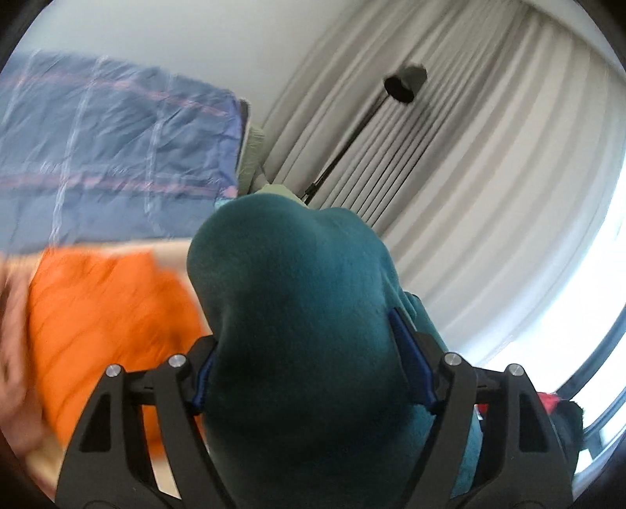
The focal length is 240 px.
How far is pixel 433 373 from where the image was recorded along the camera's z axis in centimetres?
6.7

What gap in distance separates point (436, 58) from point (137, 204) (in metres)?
1.246

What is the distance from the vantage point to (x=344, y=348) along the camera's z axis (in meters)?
0.084

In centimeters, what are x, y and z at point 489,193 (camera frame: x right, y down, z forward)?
(64.2, -20.3, 68.9)

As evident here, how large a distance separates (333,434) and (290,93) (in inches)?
54.26

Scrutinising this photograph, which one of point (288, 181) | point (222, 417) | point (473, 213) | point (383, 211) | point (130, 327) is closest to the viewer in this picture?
point (222, 417)

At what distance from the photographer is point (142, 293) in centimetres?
24.7

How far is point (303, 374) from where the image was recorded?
7.7 cm

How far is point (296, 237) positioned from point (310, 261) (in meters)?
0.011

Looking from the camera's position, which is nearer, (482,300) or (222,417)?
(222,417)

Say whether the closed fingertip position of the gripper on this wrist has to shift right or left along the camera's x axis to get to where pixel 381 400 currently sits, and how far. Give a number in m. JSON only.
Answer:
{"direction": "right", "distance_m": 0.027}

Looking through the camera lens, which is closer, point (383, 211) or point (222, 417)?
point (222, 417)

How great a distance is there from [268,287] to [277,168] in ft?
3.911

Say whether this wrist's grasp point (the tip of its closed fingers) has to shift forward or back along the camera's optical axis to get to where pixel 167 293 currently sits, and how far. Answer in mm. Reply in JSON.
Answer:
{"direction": "forward", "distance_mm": 167}

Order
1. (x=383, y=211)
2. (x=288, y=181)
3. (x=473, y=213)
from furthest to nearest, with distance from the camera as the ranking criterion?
(x=288, y=181) > (x=383, y=211) > (x=473, y=213)

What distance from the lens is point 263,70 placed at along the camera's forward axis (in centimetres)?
94.0

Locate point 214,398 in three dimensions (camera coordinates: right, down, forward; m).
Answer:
(-0.036, 0.055, 0.071)

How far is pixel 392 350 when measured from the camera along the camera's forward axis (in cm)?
8.9

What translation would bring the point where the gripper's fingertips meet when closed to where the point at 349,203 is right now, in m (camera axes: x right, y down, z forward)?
(0.149, -0.222, 0.833)

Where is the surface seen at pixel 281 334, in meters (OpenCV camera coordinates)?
(-0.011, 0.030, 0.080)

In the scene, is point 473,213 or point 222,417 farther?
point 473,213

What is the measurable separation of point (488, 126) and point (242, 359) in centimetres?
100.9

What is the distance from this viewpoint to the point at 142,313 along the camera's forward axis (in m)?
0.226

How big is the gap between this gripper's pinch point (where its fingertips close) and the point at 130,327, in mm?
221

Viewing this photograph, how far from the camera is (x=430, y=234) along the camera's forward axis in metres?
0.824

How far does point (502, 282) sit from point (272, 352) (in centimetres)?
97.1

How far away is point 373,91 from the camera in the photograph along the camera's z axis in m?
0.851
